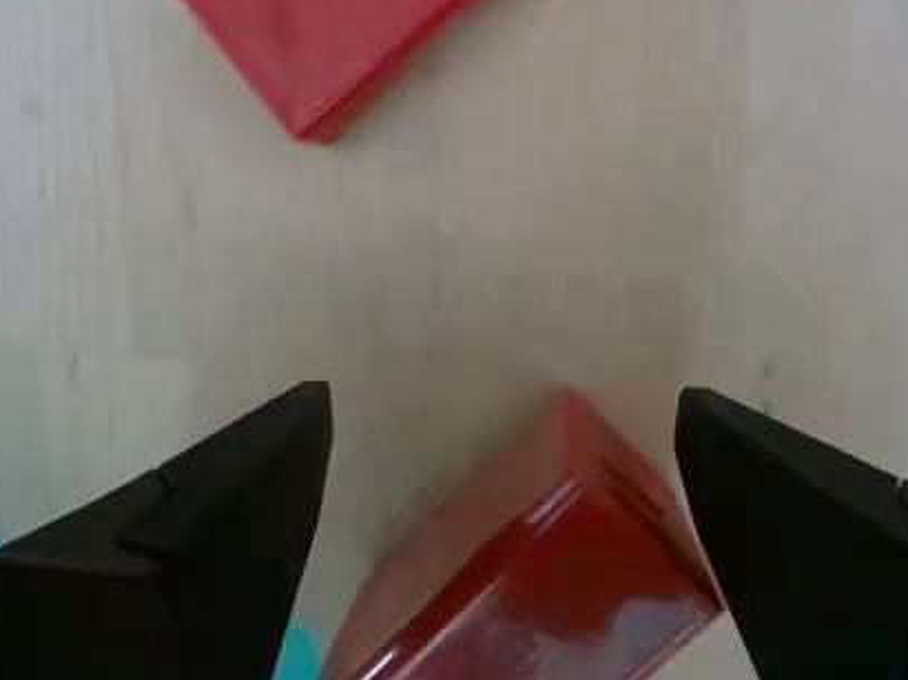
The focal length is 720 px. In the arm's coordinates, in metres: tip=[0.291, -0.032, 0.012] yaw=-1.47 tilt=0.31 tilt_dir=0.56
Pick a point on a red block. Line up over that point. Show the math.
Red block: at (543, 583)
Spot straight below the gripper: (507, 385)
Gap right in the image ≈ 0.007 m
Gap up in the image ≈ -0.022 m
Image right, in the arm's axes = (cos(yaw), sin(yaw)) = (cos(-1.47), sin(-1.47)) = (0.101, -0.995)
Image up, in the arm's axes = (-sin(yaw), cos(yaw)) = (0.995, 0.101)
Move = gap right · image right + gap up · image up = 0.007 · (0.101, -0.995) + (-0.022) · (0.995, 0.101) = (-0.021, -0.009) m
New position = tip + move = (0.291, -0.032) + (-0.021, -0.009) = (0.270, -0.041) m
Length of the move = √((-0.021)² + (-0.009)²) = 0.023 m
Lined up to begin with (within 0.02 m)? 0.023 ≥ 0.02, so no
